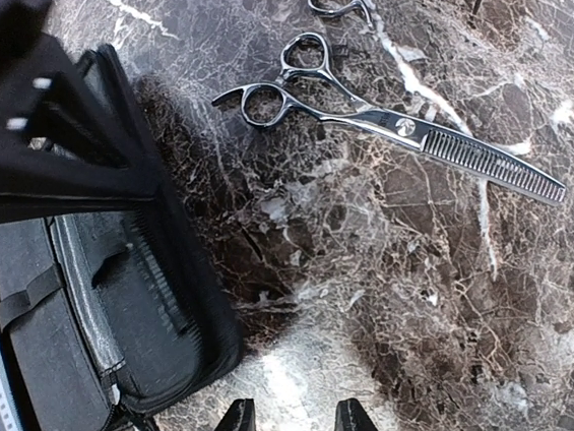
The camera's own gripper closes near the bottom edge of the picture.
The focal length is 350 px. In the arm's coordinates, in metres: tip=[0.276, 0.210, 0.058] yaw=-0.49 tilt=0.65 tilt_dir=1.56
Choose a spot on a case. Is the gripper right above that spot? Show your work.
Case: pixel (90, 299)
Going straight down, the gripper lands at: (333, 374)
Error right in the picture ≈ -0.142 m
Error up in the picture ≈ 0.025 m
Picture right, in the arm's axes = (cos(yaw), sin(yaw)) = (cos(-0.49), sin(-0.49)) = (0.882, -0.471)
Picture up, in the arm's axes = (-sin(yaw), cos(yaw)) = (0.471, 0.882)
Move = error right · picture right + error up · picture up = -0.142 · (0.882, -0.471) + 0.025 · (0.471, 0.882) = (-0.113, 0.089) m
Target = tip + move = (0.276, 0.210) + (-0.113, 0.089) = (0.163, 0.299) m
Distance to move = √((-0.113)² + 0.089²) = 0.144 m
Lined up (within 0.02 m)? 0.144 ≥ 0.02, so no
